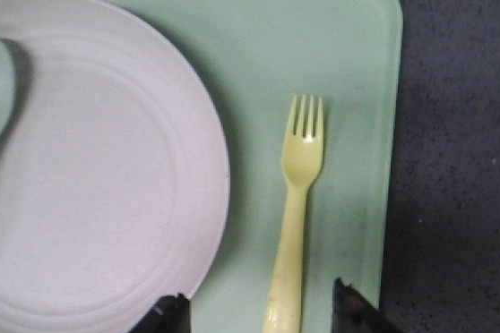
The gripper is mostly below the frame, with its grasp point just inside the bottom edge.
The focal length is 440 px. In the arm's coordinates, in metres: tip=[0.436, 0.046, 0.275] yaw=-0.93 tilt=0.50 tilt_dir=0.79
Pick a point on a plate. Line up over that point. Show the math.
Plate: at (104, 192)
Spot straight below the gripper: (280, 290)
Offset right in the picture ≈ -0.109 m
Offset up in the picture ≈ 0.063 m
Picture right, in the arm's axes = (cos(yaw), sin(yaw)) = (cos(-0.93), sin(-0.93)) = (0.598, -0.802)
Picture up, in the arm's axes = (-sin(yaw), cos(yaw)) = (0.802, 0.598)
Move = offset right * picture right + offset up * picture up = -0.109 * (0.598, -0.802) + 0.063 * (0.802, 0.598) = (-0.015, 0.125) m
Goal = tip + move = (0.436, 0.046) + (-0.015, 0.125) = (0.421, 0.171) m
Length of the move = sqrt((-0.015)^2 + 0.125^2) = 0.126 m
Lined up already (within 0.02 m)? 0.126 >= 0.02, so no
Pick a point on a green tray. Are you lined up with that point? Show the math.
Green tray: at (257, 53)
Spot straight below the gripper: (280, 290)
Offset right in the picture ≈ -0.010 m
Offset up in the picture ≈ 0.149 m
Picture right, in the arm's axes = (cos(yaw), sin(yaw)) = (cos(-0.93), sin(-0.93)) = (0.598, -0.802)
Picture up, in the arm's axes = (-sin(yaw), cos(yaw)) = (0.802, 0.598)
Move = offset right * picture right + offset up * picture up = -0.010 * (0.598, -0.802) + 0.149 * (0.802, 0.598) = (0.114, 0.097) m
Goal = tip + move = (0.436, 0.046) + (0.114, 0.097) = (0.550, 0.143) m
Length of the move = sqrt(0.114^2 + 0.097^2) = 0.150 m
Lined up (within 0.02 m)? 0.150 >= 0.02, so no
